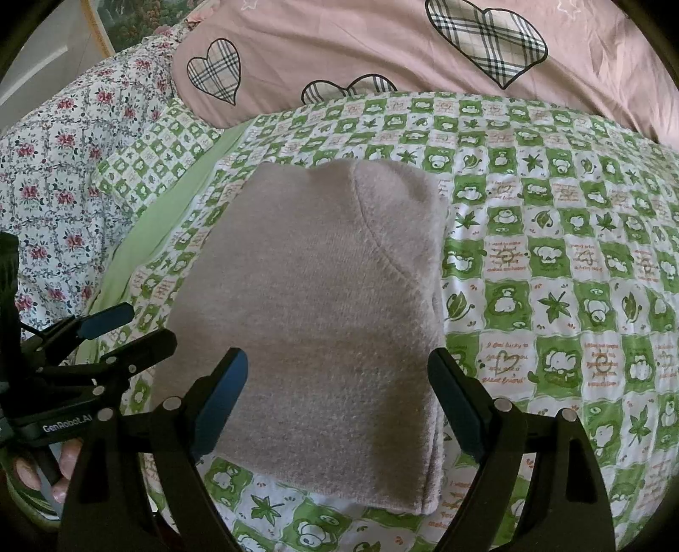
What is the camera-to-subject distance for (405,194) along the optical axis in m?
0.217

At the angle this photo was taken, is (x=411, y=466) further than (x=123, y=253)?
No

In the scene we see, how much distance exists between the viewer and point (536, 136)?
227 millimetres

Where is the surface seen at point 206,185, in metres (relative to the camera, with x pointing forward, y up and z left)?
(0.460, 0.193, 0.265)

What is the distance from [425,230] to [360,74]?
399mm

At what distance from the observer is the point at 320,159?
356 millimetres

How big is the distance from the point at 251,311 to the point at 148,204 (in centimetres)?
60.2

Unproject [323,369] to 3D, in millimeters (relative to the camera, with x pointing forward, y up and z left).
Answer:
(145, -51, 7)

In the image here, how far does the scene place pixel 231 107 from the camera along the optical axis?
540 millimetres

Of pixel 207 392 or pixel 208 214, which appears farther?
pixel 208 214

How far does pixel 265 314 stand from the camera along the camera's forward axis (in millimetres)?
169

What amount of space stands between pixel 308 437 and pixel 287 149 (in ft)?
1.387

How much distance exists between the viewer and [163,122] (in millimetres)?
512

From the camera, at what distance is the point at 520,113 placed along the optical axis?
27.0 centimetres

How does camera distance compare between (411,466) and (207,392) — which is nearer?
(207,392)

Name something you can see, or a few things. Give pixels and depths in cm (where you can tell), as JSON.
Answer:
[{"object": "flowered sheet", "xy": [55, 178]}, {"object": "sweater", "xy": [314, 323], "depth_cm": 15.7}, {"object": "green checked bedspread", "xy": [552, 263], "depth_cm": 16.3}]

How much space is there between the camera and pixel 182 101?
1.812 ft

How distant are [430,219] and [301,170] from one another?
0.592 feet
